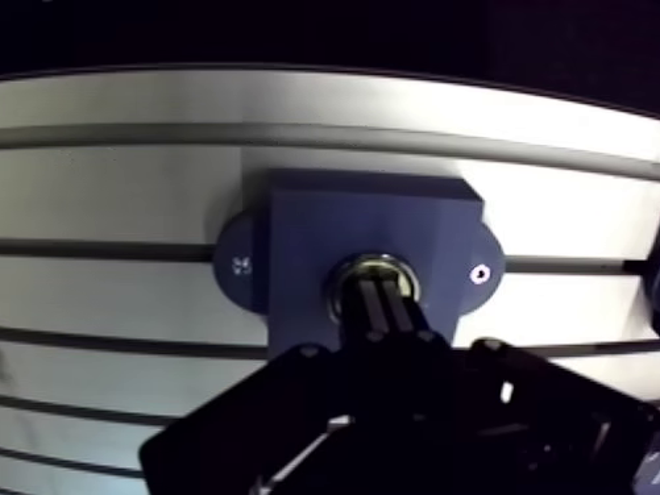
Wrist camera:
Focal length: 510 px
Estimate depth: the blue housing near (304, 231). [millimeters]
Roughly 174 mm.
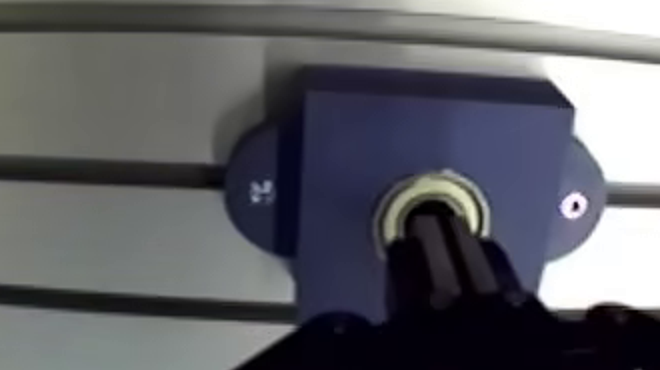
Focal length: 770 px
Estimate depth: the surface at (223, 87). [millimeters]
Roughly 224 mm.
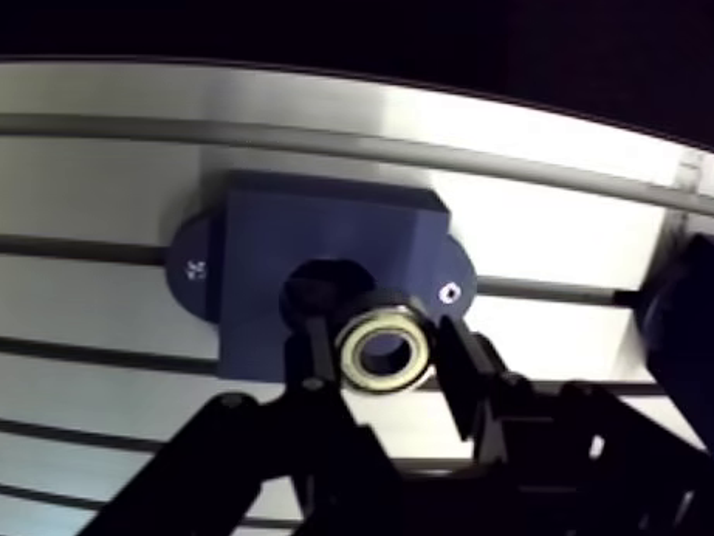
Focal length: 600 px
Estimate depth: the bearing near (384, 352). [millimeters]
Roughly 189 mm.
